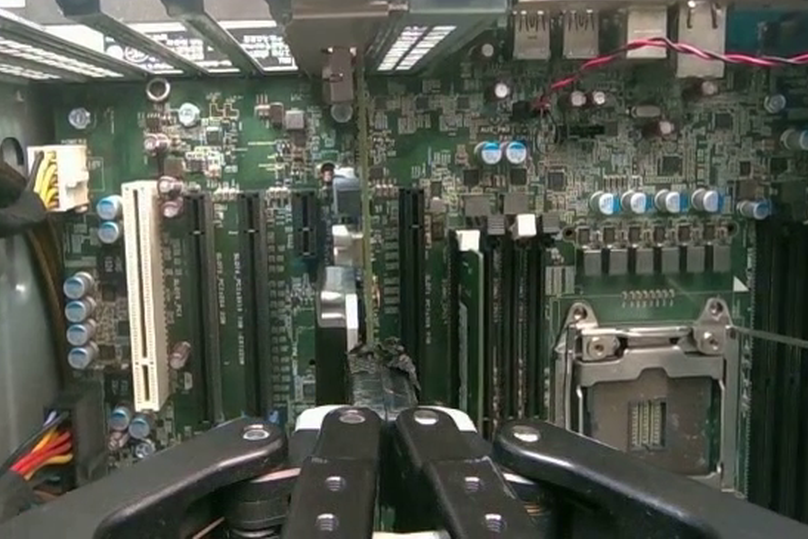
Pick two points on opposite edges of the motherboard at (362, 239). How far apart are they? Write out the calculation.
True span: about 27.3 cm
Opposite edges: (66, 227), (755, 256)
Span in pixels = sqrt((755 - 66)^2 + (256 - 227)^2) = 690 px
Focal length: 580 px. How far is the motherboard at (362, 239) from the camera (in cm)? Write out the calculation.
Depth = focal length * true span / span in pixels = 580 * 27.3 / 690 = 22.9 cm
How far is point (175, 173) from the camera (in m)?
0.223
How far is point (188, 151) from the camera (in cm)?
22.4
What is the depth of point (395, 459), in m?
0.109
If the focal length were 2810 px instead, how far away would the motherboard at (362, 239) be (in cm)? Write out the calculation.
Depth = focal length * true span / span in pixels = 2810 * 27.3 / 690 = 111.2 cm
